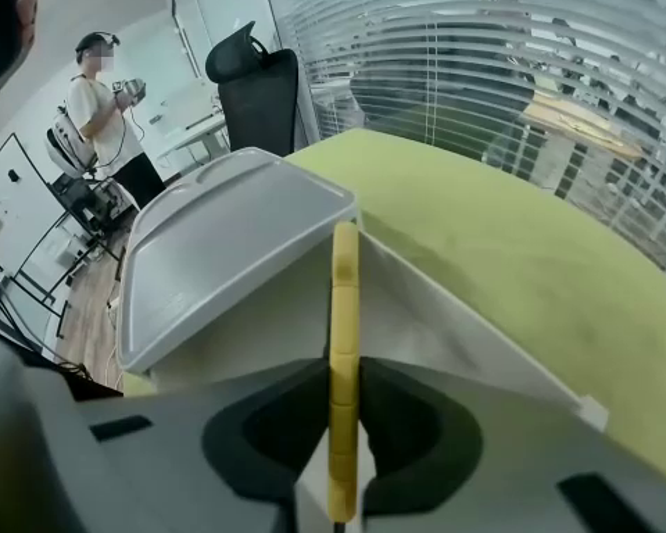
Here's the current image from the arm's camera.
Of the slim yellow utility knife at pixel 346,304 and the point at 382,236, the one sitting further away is the point at 382,236.
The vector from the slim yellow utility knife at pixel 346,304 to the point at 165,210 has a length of 234mm.
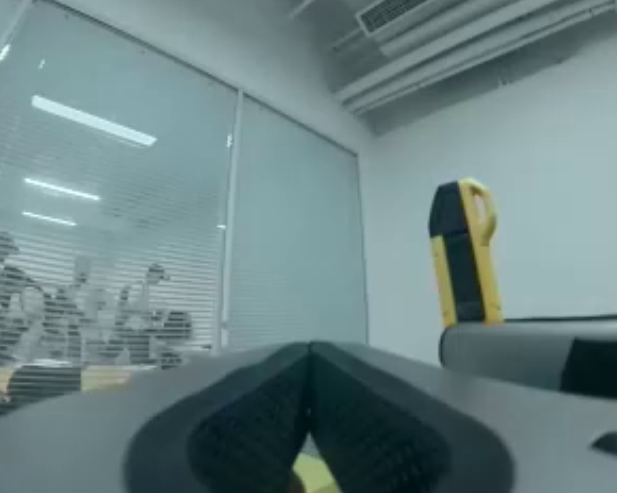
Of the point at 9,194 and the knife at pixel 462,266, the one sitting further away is the point at 9,194.
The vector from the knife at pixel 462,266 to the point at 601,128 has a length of 2231mm.
